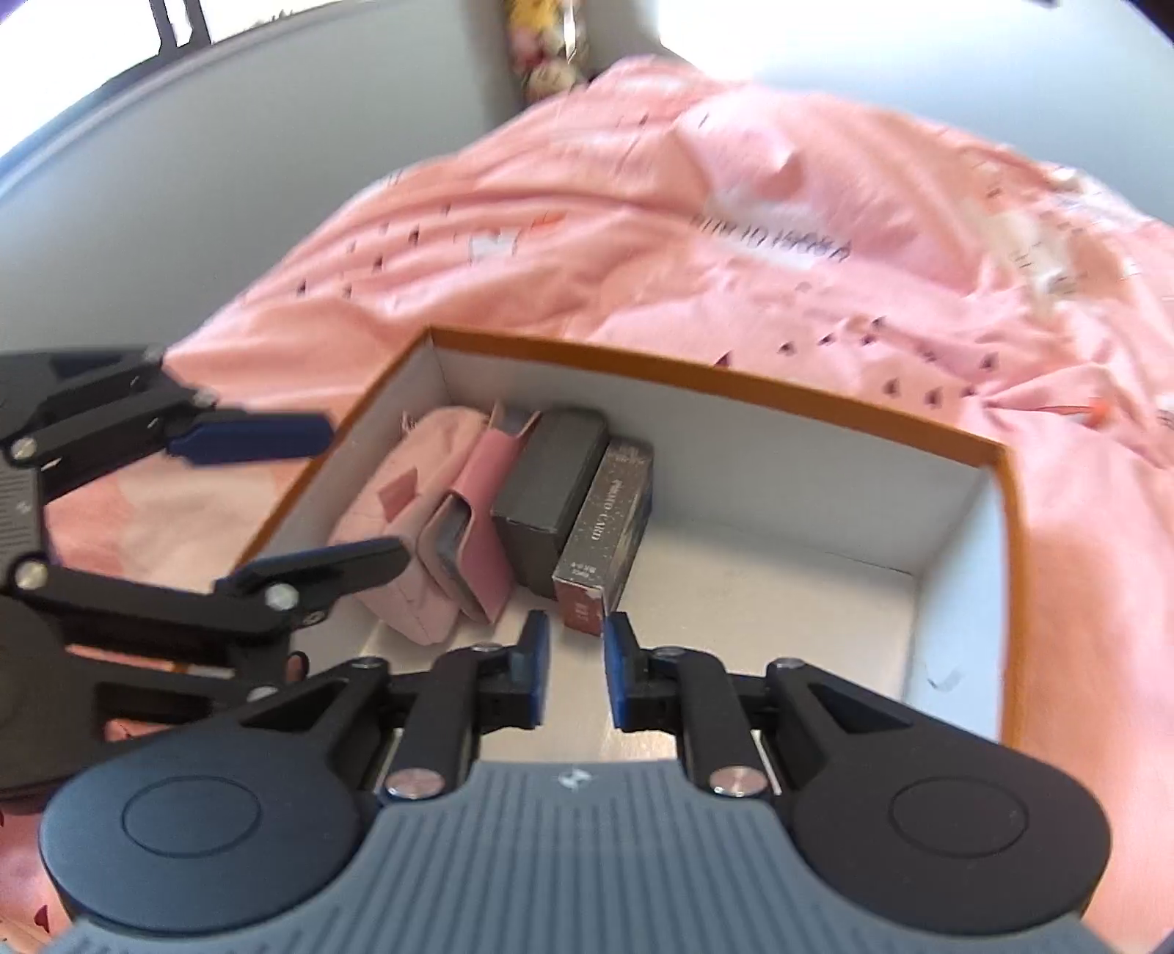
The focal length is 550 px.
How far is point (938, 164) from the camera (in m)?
0.41
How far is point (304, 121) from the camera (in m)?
1.01
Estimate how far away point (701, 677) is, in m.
0.09
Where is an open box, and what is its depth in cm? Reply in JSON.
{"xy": [998, 514], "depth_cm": 18.1}
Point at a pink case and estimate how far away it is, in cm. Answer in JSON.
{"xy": [469, 543], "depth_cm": 24.5}
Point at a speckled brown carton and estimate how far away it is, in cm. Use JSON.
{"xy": [608, 529], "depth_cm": 25.4}
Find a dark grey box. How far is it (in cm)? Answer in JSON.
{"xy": [547, 483], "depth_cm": 25.3}
